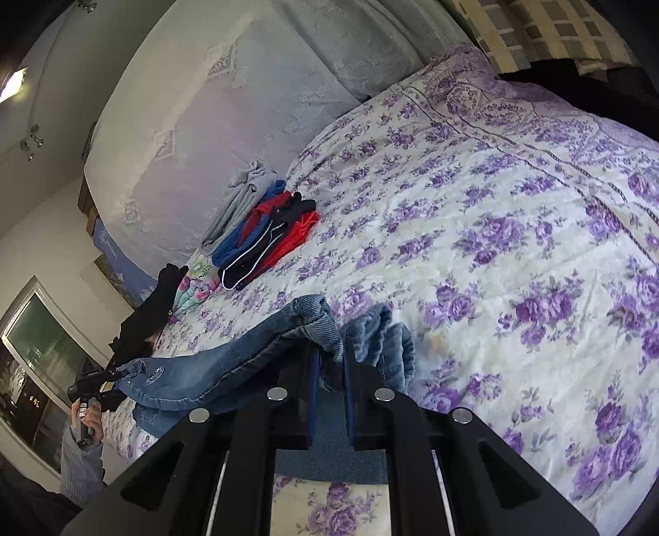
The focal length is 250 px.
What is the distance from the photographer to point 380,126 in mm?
584

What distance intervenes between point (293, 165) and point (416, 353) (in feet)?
2.66

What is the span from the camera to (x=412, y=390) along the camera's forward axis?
0.489 feet

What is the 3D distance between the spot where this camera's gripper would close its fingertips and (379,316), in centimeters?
5.4

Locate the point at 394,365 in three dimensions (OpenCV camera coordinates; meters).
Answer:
(0.040, 0.054, 0.152)

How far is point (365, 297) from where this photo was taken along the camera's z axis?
264 mm

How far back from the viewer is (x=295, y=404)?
0.245 feet

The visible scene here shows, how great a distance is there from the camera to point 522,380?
0.334 ft

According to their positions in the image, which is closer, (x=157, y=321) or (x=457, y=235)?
(x=457, y=235)

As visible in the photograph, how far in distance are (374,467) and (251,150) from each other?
0.99 metres

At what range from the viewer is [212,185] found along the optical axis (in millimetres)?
949

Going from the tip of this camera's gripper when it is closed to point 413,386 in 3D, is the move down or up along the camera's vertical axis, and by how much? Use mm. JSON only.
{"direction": "down", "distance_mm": 33}

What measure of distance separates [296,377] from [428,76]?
2.472 ft

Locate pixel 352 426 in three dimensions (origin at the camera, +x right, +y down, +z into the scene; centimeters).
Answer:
(0.6, 4.3, 6.7)

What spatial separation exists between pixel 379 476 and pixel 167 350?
0.81m

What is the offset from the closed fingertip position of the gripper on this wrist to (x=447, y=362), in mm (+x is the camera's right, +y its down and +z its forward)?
(75, 16, 19)

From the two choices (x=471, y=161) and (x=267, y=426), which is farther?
(x=471, y=161)

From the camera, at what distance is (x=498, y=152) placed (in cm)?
28.8

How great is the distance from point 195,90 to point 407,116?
822 millimetres

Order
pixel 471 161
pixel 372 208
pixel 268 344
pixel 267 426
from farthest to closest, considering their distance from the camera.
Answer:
pixel 372 208 → pixel 471 161 → pixel 268 344 → pixel 267 426

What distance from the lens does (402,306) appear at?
216 millimetres

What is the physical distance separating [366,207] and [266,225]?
8.87 inches

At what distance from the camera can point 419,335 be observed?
181 mm

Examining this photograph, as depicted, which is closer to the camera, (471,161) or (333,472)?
(333,472)

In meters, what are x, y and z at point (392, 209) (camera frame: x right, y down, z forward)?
(0.095, -0.112, 0.377)

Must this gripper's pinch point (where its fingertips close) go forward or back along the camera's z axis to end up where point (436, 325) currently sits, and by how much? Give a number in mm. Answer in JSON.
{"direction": "forward", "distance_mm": 47}

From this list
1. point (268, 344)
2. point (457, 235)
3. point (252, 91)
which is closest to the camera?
point (268, 344)
